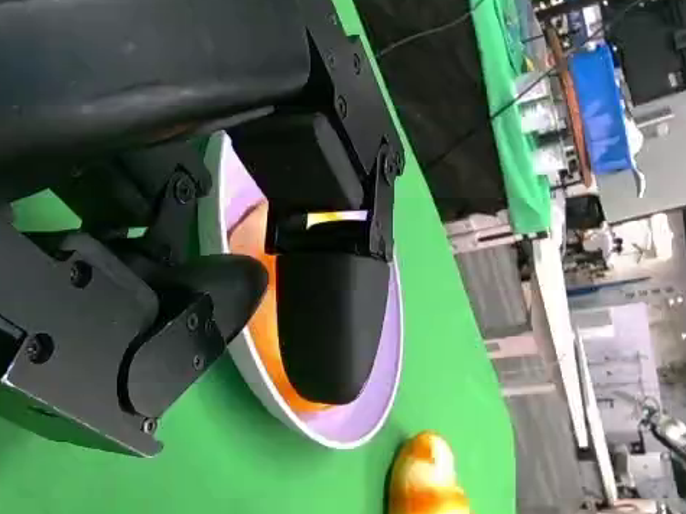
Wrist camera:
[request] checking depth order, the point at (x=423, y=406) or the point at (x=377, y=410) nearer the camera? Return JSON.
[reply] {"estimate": "point at (x=377, y=410)"}
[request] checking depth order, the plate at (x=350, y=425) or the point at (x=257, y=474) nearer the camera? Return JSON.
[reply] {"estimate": "point at (x=257, y=474)"}
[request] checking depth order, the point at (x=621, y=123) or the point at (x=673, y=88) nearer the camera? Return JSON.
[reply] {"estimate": "point at (x=621, y=123)"}
